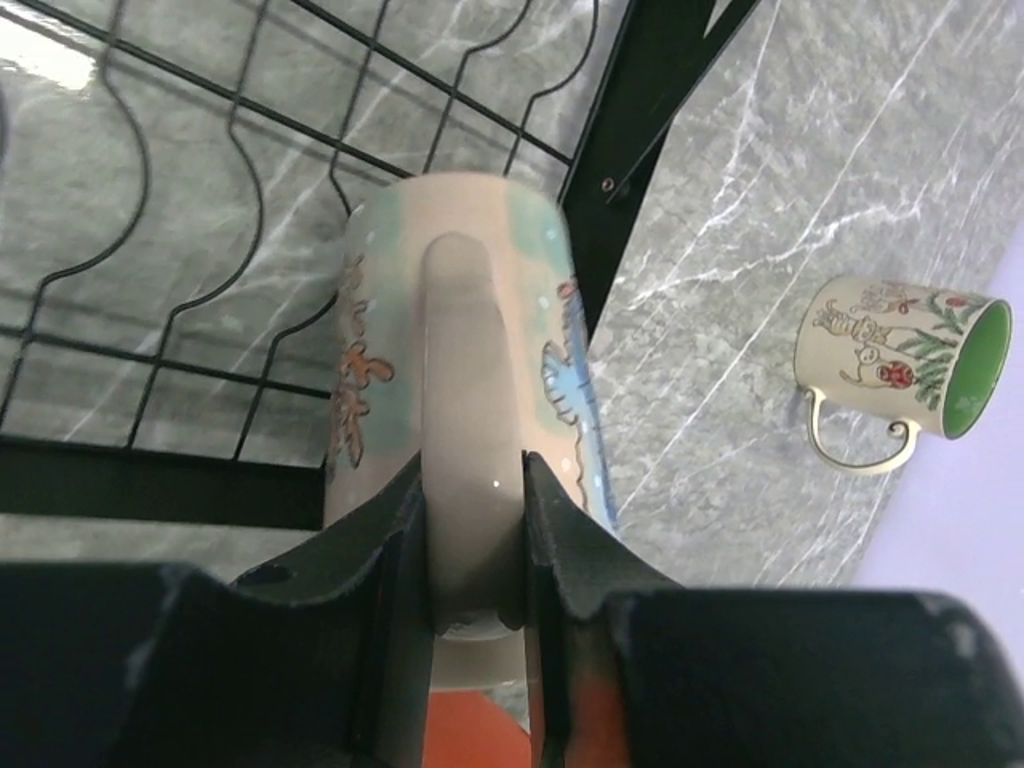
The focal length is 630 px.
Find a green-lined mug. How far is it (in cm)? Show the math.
Position in the image: (912, 356)
Edge pixels: (796, 366), (991, 394)
Size in pixels = √((991 − 796)² + (394 − 366)²) = 197 px
True size ≈ 14.1 cm
Distance = focal length × true size / size in pixels = 630 × 14.1 / 197 = 45.1 cm
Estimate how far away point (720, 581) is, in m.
0.53
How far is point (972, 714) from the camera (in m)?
0.03
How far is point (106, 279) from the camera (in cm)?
21.2
